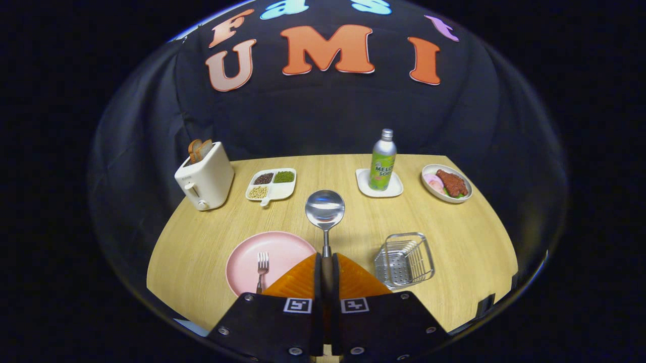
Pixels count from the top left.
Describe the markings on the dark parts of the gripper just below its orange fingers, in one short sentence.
They carry square black-and-white tag markers.
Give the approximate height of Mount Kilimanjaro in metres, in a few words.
About 5,895 metres
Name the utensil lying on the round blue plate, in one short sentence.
The round plate is pink, not blue, and a fork is lying on it.
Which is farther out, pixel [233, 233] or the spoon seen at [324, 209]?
Pixel [233, 233].
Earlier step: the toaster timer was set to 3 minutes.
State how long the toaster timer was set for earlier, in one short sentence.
The toaster timer was set for 3 minutes.
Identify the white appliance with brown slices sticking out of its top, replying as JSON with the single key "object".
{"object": "toaster"}
